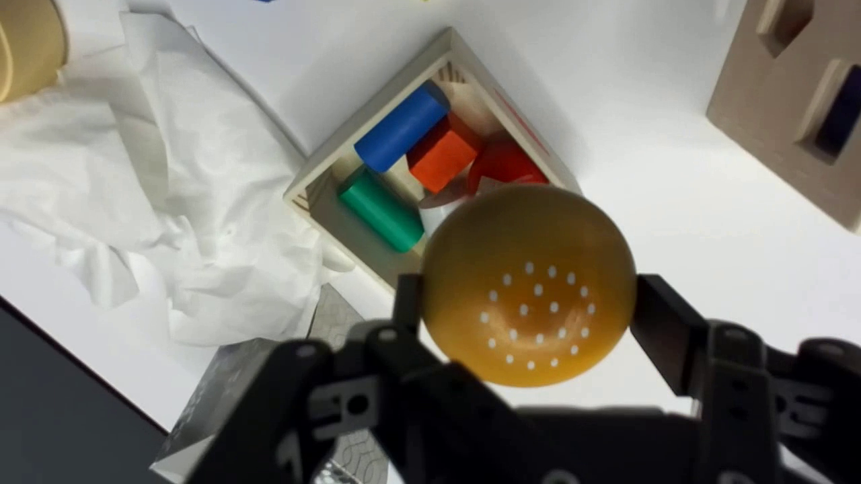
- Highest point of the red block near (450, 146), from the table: 3.0 cm
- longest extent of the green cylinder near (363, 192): 6.7 cm
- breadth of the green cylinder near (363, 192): 2.8 cm
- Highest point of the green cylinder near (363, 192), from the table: 2.3 cm
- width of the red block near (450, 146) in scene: 3.2 cm
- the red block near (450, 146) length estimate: 4.6 cm
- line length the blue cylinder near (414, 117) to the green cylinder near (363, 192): 6.6 cm
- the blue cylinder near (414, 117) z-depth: 29.8 cm
